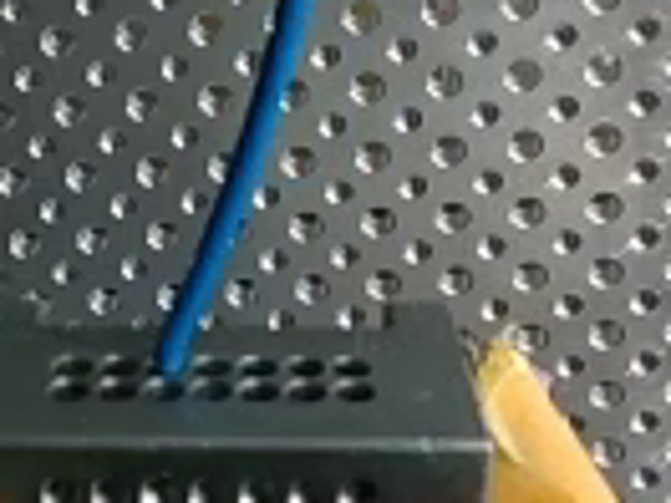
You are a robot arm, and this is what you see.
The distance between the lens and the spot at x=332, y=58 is 15.9 inches.
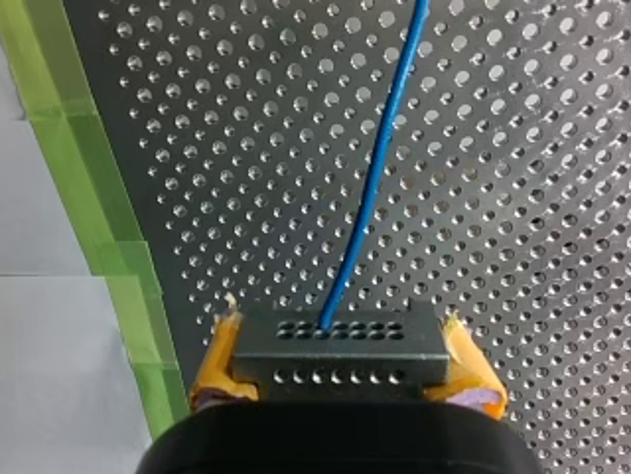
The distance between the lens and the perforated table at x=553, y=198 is 15.0 inches.
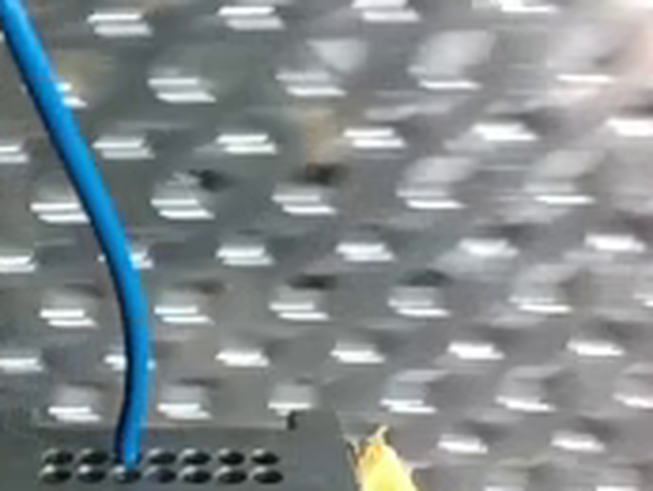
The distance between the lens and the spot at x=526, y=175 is 7.6 inches.
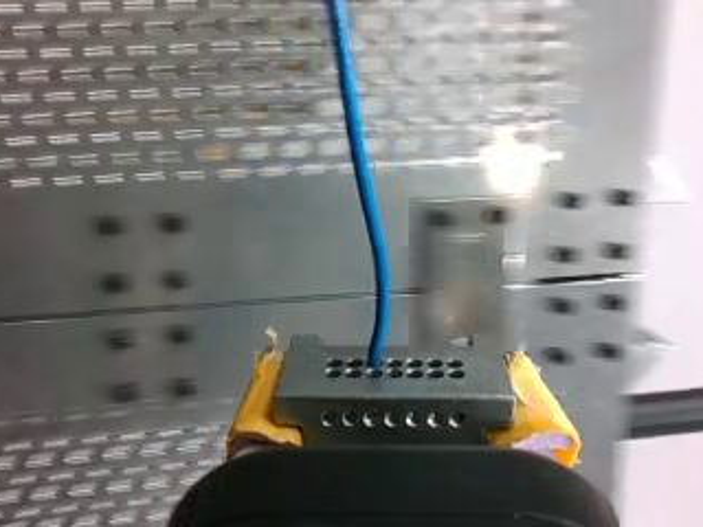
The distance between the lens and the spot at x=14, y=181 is 13.2 inches.
